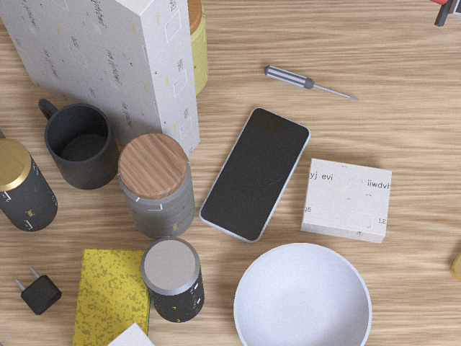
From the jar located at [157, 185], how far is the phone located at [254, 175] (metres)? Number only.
0.171

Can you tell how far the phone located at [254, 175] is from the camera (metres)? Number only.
0.886

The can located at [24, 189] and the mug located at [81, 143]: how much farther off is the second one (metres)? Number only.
0.137

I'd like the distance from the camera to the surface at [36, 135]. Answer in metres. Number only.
0.912

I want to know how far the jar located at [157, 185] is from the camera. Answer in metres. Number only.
0.742

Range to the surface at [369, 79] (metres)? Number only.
0.937

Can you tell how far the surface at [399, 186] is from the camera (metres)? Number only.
0.890

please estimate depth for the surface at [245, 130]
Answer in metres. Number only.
0.905

